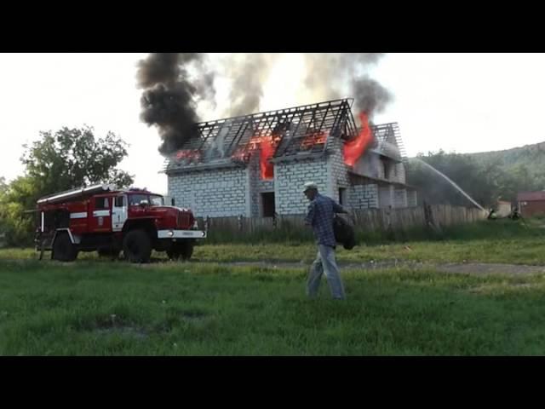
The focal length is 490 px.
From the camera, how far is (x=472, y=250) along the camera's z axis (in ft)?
46.4

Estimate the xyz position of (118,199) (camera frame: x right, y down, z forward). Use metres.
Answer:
(-4.95, -0.15, 15.80)

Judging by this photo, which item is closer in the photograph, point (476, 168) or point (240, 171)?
point (240, 171)

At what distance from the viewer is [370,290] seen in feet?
25.0

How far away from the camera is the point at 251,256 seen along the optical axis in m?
15.6

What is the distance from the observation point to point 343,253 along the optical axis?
1511 centimetres

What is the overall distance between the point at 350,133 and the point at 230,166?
6.88 meters

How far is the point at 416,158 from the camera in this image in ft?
168

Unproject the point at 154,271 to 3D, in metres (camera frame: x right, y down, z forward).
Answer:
(-2.76, 1.57, 11.49)

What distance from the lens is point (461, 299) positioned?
6.69 metres

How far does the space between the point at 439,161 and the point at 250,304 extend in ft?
163

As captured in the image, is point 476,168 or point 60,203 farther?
point 476,168

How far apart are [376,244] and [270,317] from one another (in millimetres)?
13220

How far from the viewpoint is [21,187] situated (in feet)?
100

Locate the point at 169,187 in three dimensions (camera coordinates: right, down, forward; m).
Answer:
(-5.98, -0.97, 28.59)

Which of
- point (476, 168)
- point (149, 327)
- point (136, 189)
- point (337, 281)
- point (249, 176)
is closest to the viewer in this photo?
point (149, 327)

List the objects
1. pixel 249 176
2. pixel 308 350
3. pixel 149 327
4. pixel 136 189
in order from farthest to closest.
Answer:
pixel 249 176 > pixel 136 189 > pixel 149 327 > pixel 308 350

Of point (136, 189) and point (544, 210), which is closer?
point (136, 189)

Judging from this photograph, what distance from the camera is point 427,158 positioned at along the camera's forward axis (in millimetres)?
53875

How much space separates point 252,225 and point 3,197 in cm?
1873

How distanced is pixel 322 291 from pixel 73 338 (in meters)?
3.89

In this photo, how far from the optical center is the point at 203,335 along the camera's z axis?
196 inches

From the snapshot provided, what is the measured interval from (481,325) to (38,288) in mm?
7429
